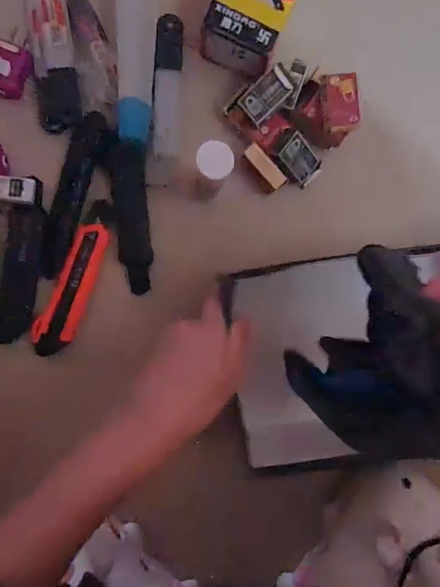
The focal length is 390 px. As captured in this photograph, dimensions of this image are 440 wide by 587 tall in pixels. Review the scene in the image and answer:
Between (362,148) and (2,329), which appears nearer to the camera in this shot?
(2,329)

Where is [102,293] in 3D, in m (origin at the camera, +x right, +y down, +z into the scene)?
(-0.123, 0.000, 0.412)

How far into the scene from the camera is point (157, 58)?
1.227ft

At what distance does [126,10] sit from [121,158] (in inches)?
5.09

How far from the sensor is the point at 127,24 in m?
0.363

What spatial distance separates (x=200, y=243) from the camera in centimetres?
41.9

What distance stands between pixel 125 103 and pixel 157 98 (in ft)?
0.102

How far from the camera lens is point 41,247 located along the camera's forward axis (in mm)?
395

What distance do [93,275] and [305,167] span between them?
0.242 m

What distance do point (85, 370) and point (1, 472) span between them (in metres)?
0.114

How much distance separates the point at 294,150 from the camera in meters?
0.382

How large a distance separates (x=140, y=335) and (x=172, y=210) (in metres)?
0.135

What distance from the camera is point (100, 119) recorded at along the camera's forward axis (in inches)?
15.07

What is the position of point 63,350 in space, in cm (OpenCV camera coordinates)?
(-15.9, 5.8, 40.1)

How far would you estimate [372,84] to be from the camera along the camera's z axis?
413 mm

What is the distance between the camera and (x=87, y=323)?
40.8cm

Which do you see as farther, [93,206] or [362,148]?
[362,148]

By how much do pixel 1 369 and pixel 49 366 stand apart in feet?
0.139

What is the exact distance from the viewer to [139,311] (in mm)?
419

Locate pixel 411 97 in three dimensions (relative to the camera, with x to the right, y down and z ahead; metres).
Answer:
(0.193, -0.197, 0.397)
